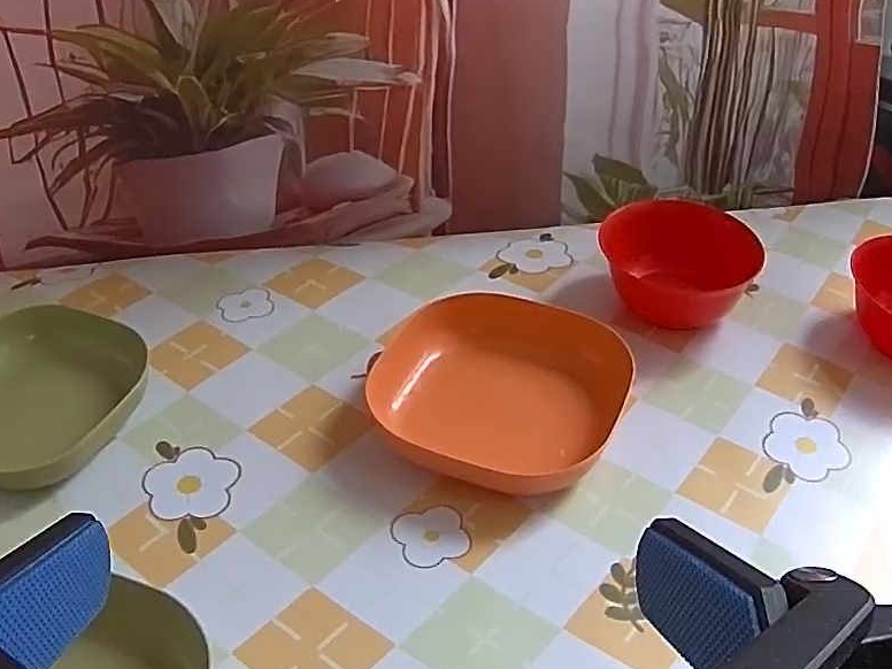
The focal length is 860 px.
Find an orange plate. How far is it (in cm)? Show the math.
Location: (499, 390)
Edges: (385, 349), (611, 428)
Apparent size = √((611 − 385)² + (428 − 349)²) = 239 px
Physical size ≈ 14.9 cm
Depth = focal length × physical size / apparent size = 860 × 14.9 / 239 = 53.6 cm
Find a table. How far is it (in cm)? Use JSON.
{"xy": [292, 648], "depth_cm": 40.7}
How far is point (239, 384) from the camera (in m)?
0.567
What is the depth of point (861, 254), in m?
0.561
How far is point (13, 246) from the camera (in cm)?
72.4
